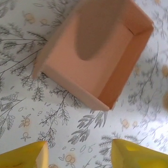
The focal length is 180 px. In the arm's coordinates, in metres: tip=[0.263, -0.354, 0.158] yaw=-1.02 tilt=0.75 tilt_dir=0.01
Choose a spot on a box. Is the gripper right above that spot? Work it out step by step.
Box: at (113, 67)
Where the gripper would land: (29, 129)
Offset right in the image ≈ 0.121 m
Offset up in the image ≈ 0.086 m
Image right, in the arm's axes = (cos(yaw), sin(yaw)) = (cos(-1.02), sin(-1.02)) = (0.523, -0.852)
Image up, in the arm's axes = (-sin(yaw), cos(yaw)) = (0.852, 0.523)
Move = offset right × image right + offset up × image up = 0.121 × (0.523, -0.852) + 0.086 × (0.852, 0.523) = (0.137, -0.058) m
Goal = tip + move = (0.263, -0.354) + (0.137, -0.058) = (0.400, -0.412) m
Distance to move = √(0.137² + (-0.058)²) = 0.149 m
Lined up (within 0.02 m)? 0.149 ≥ 0.02, so no
